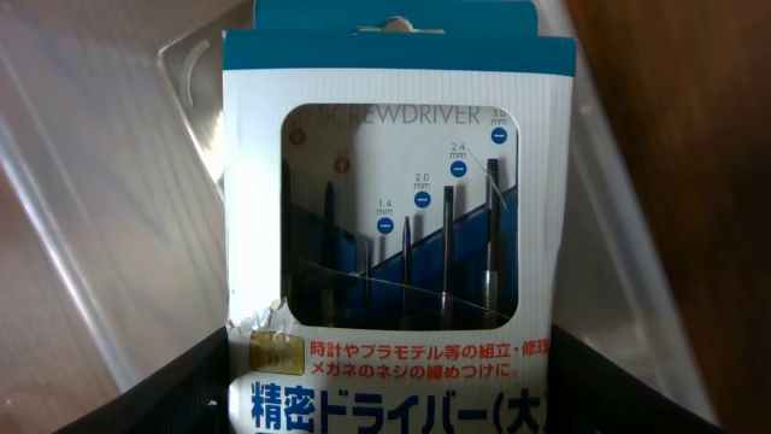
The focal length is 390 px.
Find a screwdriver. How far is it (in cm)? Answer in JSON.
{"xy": [494, 199], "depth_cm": 8.6}
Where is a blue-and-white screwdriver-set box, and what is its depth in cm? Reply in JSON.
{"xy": [398, 98], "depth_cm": 8.3}
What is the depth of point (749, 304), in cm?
20.8
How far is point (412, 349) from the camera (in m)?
0.082
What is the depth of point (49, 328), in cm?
26.0
